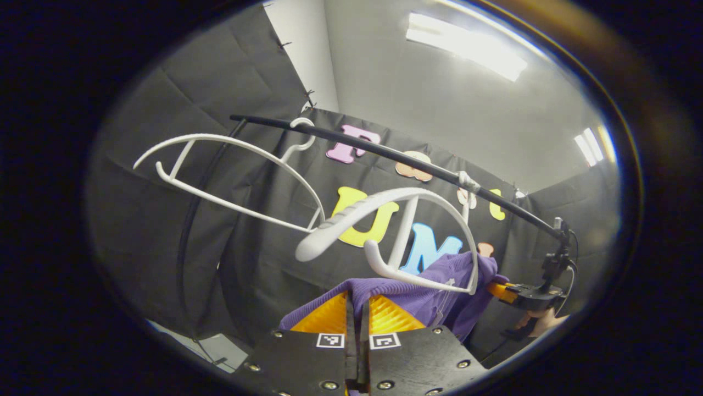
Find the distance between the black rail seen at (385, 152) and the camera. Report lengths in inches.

9.6

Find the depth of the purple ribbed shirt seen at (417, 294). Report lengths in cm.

14.0

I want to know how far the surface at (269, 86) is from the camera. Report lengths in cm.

77.5

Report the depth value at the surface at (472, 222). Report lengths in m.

0.865

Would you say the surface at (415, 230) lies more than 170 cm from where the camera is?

No.

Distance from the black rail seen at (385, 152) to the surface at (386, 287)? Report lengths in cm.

20.1

